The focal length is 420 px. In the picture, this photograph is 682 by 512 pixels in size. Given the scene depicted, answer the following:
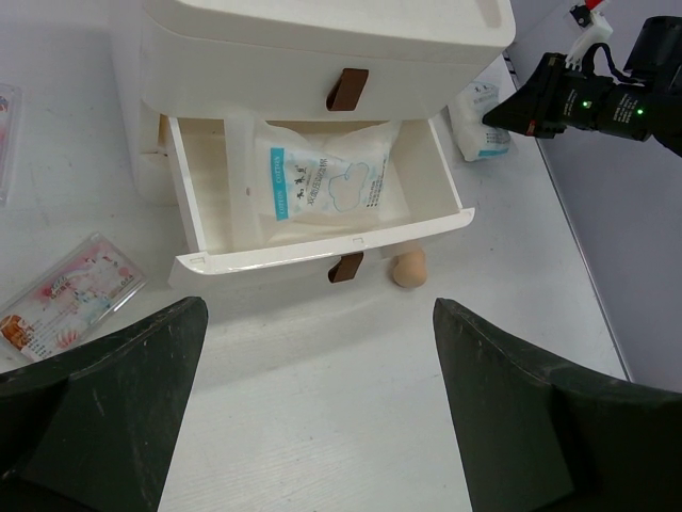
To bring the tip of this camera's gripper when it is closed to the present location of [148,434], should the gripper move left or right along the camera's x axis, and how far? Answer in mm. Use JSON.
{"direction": "left", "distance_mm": 42}

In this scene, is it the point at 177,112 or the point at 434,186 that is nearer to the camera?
the point at 177,112

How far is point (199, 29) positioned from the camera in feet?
0.73

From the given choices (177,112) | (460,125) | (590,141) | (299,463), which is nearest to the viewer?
(177,112)

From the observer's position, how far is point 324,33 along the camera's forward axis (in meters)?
0.25

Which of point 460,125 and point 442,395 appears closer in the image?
point 442,395

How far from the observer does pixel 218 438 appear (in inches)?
14.95

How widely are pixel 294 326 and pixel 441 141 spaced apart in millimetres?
365

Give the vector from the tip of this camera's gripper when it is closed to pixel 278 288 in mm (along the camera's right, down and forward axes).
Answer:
(-53, 14, 297)

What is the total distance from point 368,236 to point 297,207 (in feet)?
0.20

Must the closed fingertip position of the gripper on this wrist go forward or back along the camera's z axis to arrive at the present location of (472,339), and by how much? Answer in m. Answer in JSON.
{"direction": "back", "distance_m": 0.042}

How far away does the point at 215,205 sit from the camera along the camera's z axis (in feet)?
1.16

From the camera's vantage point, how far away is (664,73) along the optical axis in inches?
17.01

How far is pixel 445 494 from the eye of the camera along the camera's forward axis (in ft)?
1.50

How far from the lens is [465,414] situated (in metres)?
0.12

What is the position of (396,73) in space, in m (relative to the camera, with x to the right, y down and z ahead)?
(0.046, -0.136, 0.303)

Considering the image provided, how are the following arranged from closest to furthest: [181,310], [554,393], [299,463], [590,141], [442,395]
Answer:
[554,393], [181,310], [299,463], [442,395], [590,141]

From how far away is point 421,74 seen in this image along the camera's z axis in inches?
12.32

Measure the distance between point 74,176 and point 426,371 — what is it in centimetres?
42.6

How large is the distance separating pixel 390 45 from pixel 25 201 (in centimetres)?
34.1

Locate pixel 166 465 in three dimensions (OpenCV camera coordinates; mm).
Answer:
(-47, 58, 118)

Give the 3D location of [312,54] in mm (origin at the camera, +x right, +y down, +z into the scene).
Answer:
(-13, -130, 263)

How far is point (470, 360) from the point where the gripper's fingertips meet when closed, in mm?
58

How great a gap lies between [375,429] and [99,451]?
398 mm

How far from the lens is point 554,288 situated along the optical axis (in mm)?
630

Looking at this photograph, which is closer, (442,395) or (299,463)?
(299,463)

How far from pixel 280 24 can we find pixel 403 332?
35.9 centimetres
